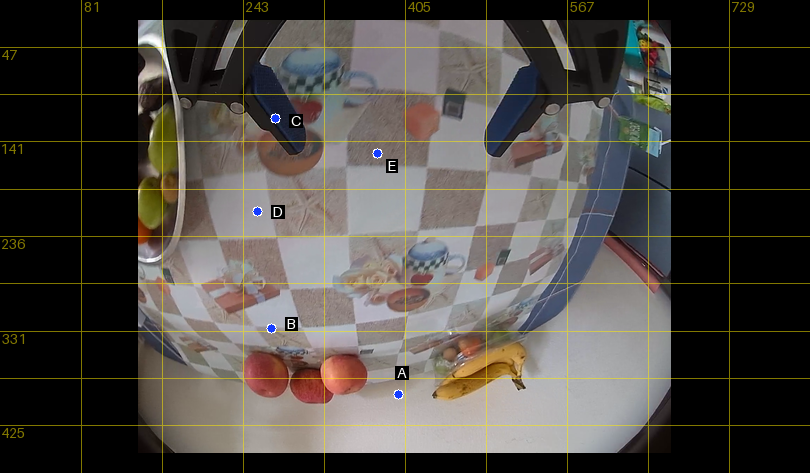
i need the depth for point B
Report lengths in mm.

Approx. 212 millimetres

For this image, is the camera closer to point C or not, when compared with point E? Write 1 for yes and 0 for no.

1

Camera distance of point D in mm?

Approx. 149 millimetres

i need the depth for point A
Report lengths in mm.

Approx. 370 millimetres

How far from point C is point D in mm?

Approx. 111 millimetres

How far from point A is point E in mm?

Approx. 454 millimetres

